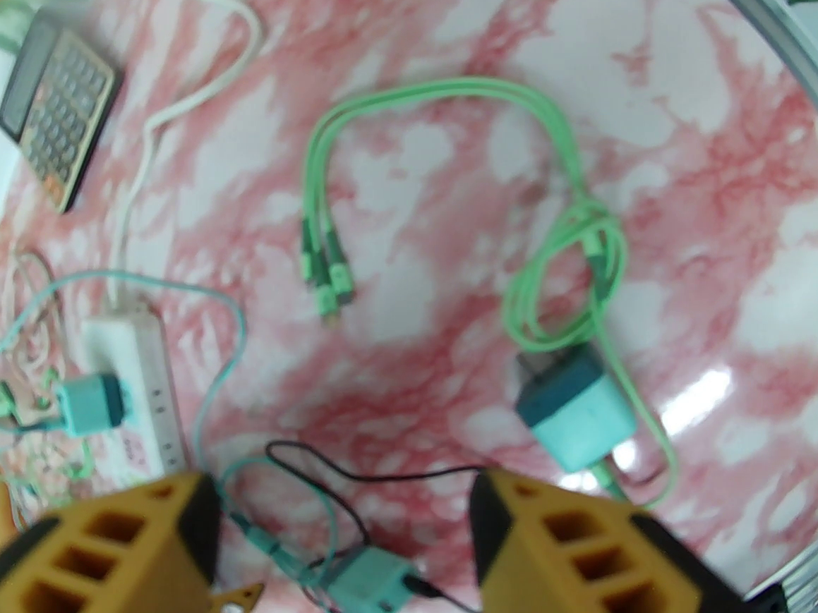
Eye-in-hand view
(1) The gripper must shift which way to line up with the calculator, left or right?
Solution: left
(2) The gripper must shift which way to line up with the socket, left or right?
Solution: left
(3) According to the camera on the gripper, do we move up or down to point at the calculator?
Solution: up
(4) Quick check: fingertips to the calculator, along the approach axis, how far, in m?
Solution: 0.321 meters
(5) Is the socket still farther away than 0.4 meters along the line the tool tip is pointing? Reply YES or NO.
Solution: NO
